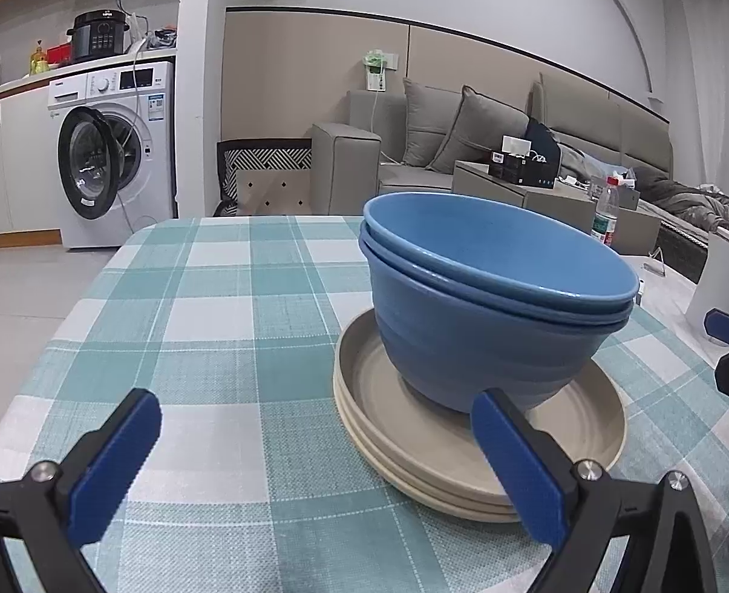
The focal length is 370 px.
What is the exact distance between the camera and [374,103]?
1.789 m

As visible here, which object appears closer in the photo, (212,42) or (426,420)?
(426,420)

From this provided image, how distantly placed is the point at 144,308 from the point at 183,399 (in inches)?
5.26

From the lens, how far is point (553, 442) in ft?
0.287

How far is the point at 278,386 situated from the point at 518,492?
7.43 inches

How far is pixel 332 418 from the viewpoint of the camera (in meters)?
0.226

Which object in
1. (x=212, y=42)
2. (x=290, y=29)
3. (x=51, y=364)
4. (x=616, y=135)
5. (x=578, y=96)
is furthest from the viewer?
(x=616, y=135)

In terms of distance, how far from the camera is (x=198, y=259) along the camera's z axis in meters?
0.409

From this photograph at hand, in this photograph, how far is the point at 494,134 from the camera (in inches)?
61.60

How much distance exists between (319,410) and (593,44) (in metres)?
3.226

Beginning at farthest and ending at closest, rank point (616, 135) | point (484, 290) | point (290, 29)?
point (616, 135), point (290, 29), point (484, 290)

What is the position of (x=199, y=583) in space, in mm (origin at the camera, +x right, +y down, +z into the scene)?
(-67, 130, 116)

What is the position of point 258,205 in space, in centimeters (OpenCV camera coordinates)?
(-61.0, -53.0, 203.7)

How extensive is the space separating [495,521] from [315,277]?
12.19 inches

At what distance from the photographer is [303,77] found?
1757 millimetres

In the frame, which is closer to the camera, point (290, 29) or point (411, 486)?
point (411, 486)

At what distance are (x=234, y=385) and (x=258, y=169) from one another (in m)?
1.945

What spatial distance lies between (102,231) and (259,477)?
167.6cm

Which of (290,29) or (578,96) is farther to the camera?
(578,96)

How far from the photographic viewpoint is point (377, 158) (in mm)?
1327

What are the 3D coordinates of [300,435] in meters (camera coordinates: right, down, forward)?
(-0.037, 0.084, 0.209)

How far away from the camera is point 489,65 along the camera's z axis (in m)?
1.921

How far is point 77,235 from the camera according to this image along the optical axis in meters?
1.329
